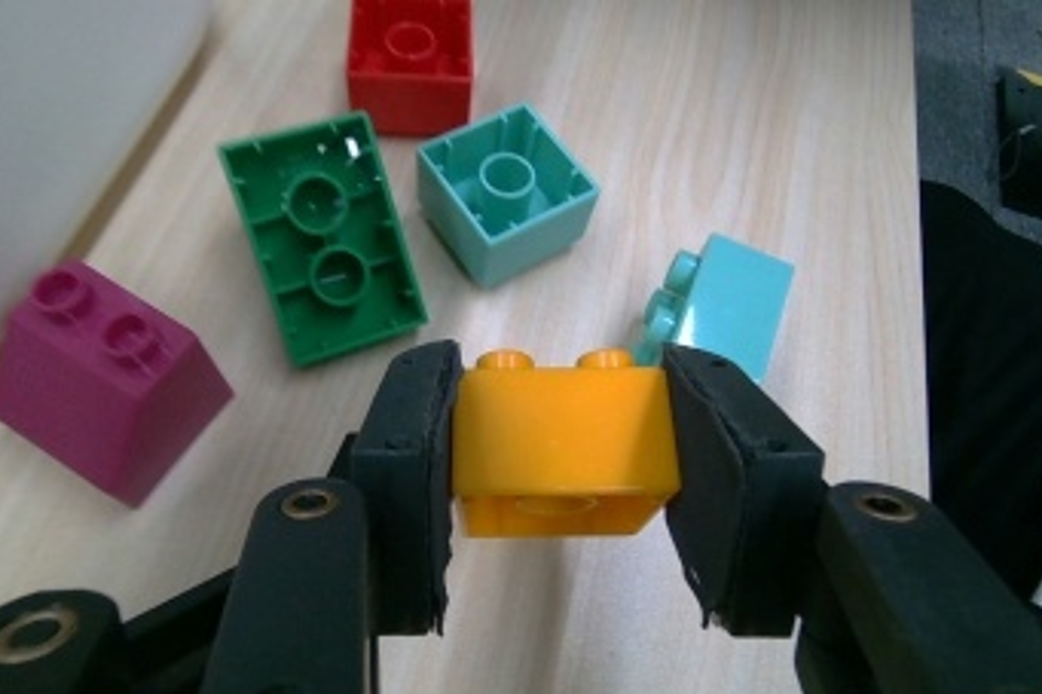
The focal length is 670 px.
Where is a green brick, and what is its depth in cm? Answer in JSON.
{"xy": [325, 236], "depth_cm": 14.7}
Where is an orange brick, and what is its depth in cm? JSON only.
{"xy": [560, 441], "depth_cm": 9.4}
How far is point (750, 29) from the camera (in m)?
0.221
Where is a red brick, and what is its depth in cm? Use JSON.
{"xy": [410, 59], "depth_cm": 16.9}
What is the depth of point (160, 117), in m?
0.179
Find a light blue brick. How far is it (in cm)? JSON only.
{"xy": [728, 301], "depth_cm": 13.6}
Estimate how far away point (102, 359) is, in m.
0.119
